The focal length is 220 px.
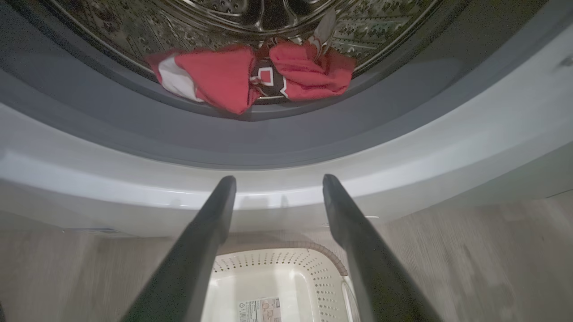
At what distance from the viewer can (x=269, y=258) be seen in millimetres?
440

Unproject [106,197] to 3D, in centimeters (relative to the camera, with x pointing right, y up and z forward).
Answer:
(-19.4, -3.0, 23.0)

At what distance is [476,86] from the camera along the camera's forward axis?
15.3 cm

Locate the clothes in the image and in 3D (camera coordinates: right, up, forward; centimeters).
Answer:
(223, 78), at (-6.2, 9.1, 21.6)

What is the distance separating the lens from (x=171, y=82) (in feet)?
0.708

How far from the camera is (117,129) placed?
16.8 cm

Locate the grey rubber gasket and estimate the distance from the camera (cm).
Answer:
(268, 143), 22.9 cm

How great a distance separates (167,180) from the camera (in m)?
0.244

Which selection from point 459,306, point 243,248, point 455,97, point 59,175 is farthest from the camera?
point 459,306

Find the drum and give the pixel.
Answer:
(179, 23)

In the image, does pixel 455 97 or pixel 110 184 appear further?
pixel 110 184

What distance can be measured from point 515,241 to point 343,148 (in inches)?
29.60

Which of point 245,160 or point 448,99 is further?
point 245,160

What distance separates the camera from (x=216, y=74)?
0.698 ft

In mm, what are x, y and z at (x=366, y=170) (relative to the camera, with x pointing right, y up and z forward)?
(98, 0, 267)

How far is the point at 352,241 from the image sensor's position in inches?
2.99

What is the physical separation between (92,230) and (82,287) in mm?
178

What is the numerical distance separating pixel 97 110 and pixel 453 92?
266mm

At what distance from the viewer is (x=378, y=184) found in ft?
0.910

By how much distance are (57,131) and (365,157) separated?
0.274m
